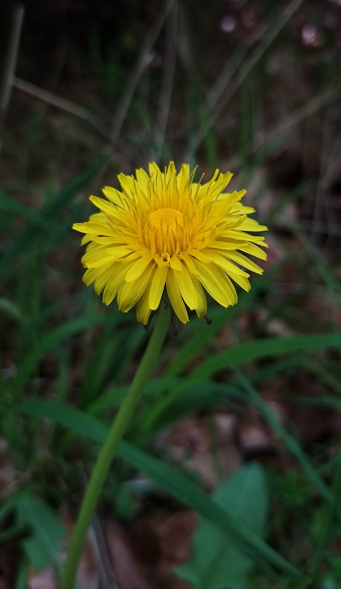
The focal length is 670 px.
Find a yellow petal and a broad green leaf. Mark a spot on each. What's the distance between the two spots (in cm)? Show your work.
Yellow petal: at (145, 302), depth ~ 13.9 cm
Broad green leaf: at (162, 478), depth ~ 16.2 cm
Gap in the image plane ~ 4.3 cm
Depth gap = 16.2 - 13.9 = 2.3 cm
Total distance = sqrt(gap in the image plane**2 + depth gap**2) = sqrt(4.3**2 + 2.3**2) = 4.9 cm
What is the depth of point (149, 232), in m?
0.14
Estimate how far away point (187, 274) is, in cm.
14.0
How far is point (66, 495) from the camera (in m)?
0.23
